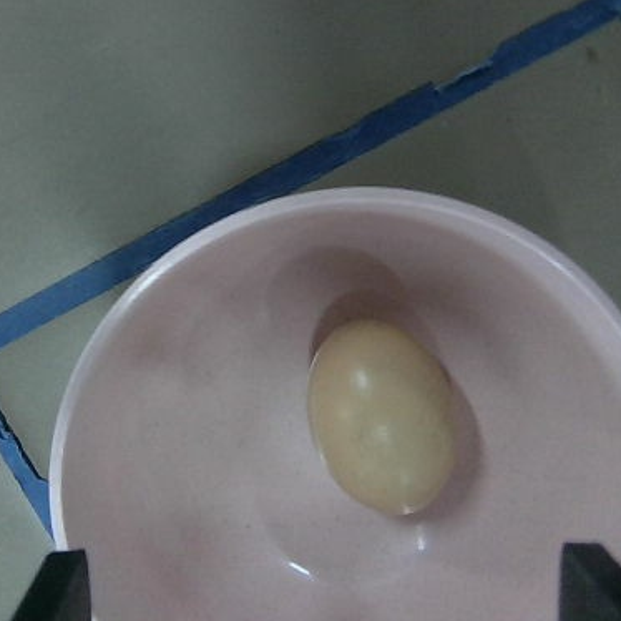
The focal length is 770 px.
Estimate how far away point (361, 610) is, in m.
0.234
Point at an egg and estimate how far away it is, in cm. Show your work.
Location: (381, 425)
Edge pixels: (381, 322), (381, 510)
Apparent size = 510 - 322 = 188 px
True size ≈ 5.4 cm
Depth = focal length * true size / apparent size = 770 * 5.4 / 188 = 22.1 cm
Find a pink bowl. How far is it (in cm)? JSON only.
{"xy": [241, 572], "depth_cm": 23.6}
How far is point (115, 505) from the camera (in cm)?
20.3
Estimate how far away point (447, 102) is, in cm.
23.5
